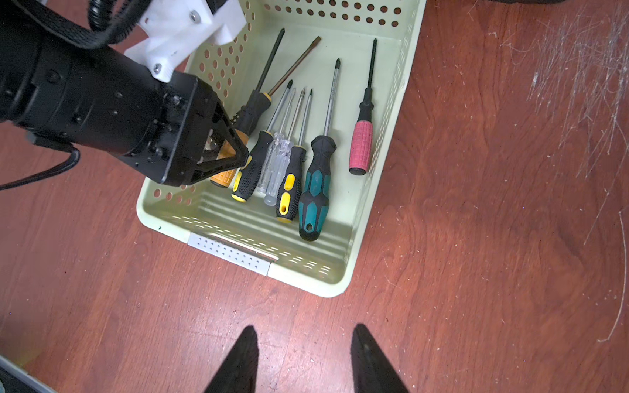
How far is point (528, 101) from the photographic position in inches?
10.85

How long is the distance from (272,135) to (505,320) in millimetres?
306

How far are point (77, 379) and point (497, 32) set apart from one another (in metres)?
0.643

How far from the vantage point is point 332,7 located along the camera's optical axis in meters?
0.294

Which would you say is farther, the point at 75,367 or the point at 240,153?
the point at 75,367

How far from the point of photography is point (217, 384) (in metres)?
0.066

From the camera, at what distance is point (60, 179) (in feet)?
1.187

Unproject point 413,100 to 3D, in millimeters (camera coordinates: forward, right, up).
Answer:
(294, 116, 105)

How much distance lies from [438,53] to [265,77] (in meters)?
0.214

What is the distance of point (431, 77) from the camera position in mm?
296

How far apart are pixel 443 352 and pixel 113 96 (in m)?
0.328

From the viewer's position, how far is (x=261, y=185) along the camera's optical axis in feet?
0.977

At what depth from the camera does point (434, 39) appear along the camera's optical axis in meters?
0.303

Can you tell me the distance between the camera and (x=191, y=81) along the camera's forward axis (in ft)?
0.499

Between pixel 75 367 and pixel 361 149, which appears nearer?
pixel 361 149

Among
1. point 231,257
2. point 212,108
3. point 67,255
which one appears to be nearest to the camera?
point 212,108

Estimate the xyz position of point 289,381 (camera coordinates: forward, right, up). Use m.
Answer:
(0.264, -0.028, -0.186)

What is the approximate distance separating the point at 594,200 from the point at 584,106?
93mm

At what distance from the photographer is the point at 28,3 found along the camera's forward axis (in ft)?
0.349

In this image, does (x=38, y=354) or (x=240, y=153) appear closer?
(x=240, y=153)

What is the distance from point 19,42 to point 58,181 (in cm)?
36.3

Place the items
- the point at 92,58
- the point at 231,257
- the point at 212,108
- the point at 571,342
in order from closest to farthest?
the point at 92,58 < the point at 212,108 < the point at 231,257 < the point at 571,342

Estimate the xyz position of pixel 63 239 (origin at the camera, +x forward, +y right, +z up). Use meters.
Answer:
(0.342, -0.354, -0.057)
